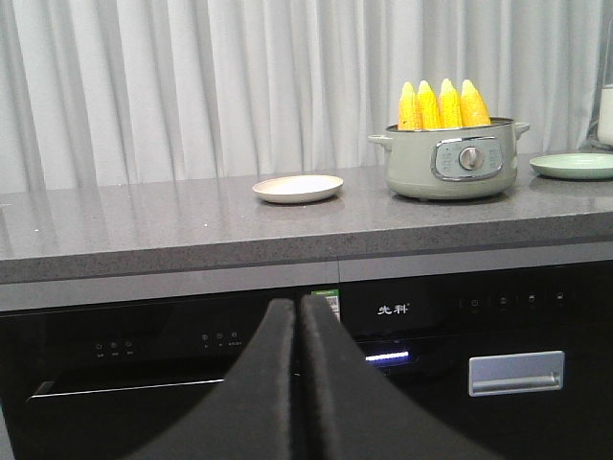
pixel (67, 190) camera distance = 137 cm
closest to lens, pixel (236, 309) or pixel (190, 167) = pixel (236, 309)
more distant of pixel (209, 54) / pixel (93, 377) = pixel (209, 54)
depth to pixel (45, 338) = 78 cm
